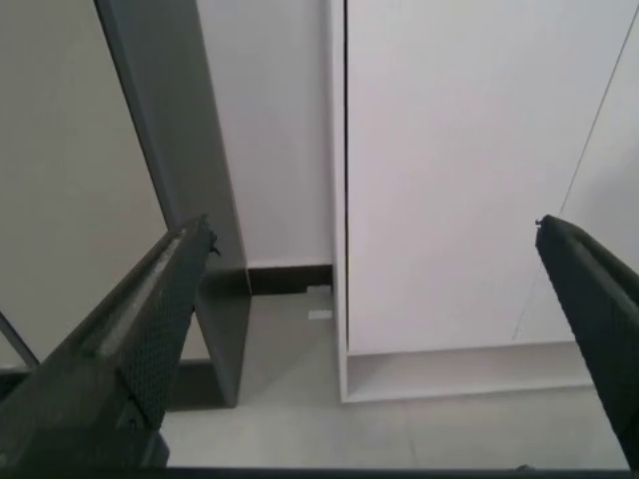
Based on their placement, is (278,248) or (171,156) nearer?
(171,156)

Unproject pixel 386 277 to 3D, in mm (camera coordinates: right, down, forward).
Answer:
(83, 47, 527)

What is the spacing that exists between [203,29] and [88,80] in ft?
0.828

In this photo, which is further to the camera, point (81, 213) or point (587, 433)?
point (587, 433)

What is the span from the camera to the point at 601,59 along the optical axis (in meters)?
0.361

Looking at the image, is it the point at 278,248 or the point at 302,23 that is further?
the point at 278,248

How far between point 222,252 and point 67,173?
0.278 meters

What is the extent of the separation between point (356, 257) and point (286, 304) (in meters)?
0.373

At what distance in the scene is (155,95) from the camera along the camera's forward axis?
41.4 centimetres

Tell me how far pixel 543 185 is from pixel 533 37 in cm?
15.3

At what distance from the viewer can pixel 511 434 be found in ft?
2.086

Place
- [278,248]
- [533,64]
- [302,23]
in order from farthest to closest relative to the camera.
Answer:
[278,248] > [302,23] > [533,64]

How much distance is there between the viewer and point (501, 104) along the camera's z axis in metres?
0.383

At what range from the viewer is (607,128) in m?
0.402

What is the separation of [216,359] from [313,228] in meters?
0.285

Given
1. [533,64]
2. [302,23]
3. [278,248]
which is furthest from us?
[278,248]

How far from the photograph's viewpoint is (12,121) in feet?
1.275

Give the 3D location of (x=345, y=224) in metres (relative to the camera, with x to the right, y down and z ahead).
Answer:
(0.029, -0.017, 0.481)

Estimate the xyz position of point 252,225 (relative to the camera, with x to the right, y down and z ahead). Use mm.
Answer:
(-118, -24, 783)

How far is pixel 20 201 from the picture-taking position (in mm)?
440

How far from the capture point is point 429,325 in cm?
58.3

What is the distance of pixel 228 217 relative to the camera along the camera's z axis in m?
0.707

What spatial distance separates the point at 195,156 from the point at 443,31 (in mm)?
321
